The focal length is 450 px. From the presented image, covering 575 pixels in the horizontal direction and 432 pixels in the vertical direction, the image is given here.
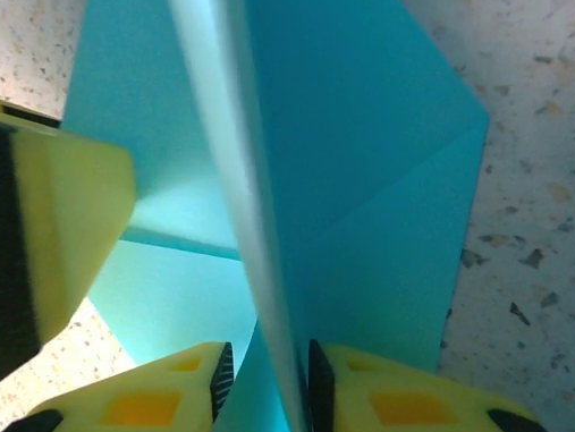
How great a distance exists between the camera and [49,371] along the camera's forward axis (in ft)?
0.60

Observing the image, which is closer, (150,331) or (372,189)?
(372,189)

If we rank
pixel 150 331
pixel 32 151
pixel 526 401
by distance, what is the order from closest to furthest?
pixel 32 151
pixel 526 401
pixel 150 331

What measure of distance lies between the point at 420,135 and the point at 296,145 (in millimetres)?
23

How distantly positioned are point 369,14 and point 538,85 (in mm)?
31

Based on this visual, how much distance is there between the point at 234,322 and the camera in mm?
111

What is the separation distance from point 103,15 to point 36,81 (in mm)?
66

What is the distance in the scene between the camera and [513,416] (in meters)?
0.06

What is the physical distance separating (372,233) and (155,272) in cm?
5.7

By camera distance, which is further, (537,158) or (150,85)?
(150,85)

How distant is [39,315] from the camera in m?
0.07

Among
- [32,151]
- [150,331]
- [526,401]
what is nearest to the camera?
[32,151]

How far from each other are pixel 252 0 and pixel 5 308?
2.75 inches

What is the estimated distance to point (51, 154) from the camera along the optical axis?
63 millimetres

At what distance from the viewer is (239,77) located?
3.49 inches

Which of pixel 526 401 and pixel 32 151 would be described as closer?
pixel 32 151

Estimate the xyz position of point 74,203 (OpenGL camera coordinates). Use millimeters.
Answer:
(-35, 2, -70)

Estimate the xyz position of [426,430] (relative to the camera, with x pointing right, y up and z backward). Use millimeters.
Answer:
(18, -28, -59)

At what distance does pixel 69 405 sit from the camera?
0.06 m

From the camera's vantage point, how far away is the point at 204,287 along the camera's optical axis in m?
0.11

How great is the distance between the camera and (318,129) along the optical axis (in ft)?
0.28

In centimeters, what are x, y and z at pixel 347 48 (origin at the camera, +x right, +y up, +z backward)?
(1.1, 3.1, -8.2)

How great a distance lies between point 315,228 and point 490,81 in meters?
0.04
